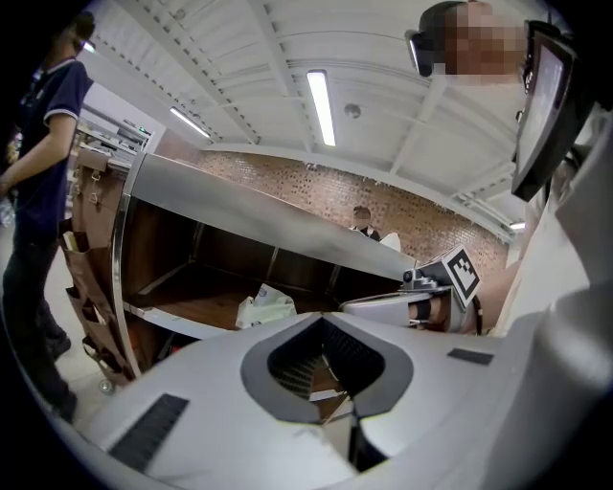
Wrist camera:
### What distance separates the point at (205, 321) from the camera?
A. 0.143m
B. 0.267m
B

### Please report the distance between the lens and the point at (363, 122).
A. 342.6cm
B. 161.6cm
B

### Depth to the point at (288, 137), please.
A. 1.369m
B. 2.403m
B

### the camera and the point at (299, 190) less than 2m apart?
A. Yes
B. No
B

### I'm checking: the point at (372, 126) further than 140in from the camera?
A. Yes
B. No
B

